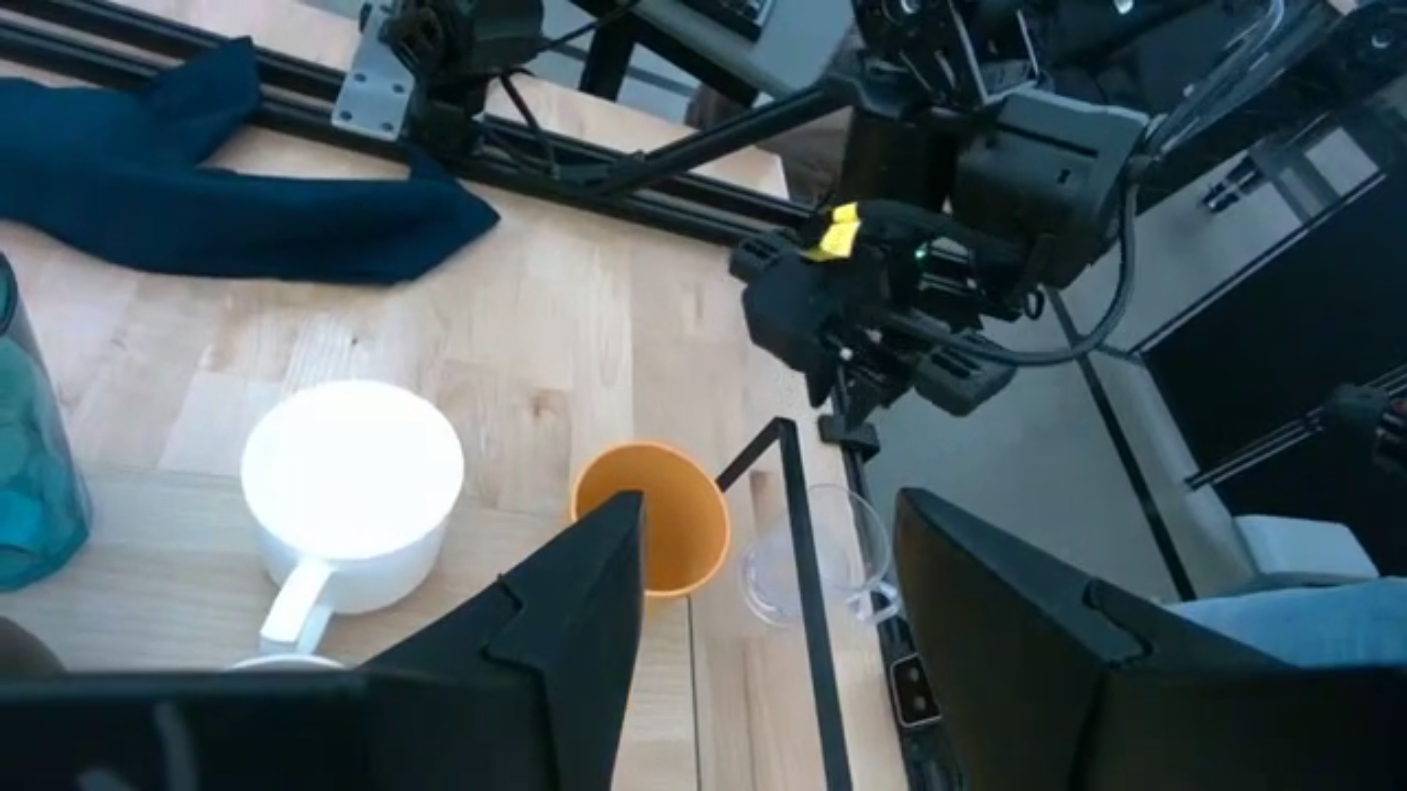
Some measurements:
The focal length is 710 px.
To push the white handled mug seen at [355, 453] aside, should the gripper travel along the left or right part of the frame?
Left
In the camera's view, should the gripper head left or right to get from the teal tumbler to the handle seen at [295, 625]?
Right
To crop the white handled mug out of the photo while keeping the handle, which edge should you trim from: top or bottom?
Top
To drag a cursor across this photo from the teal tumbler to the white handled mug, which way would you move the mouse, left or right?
Right
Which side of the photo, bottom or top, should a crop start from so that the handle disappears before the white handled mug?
Bottom
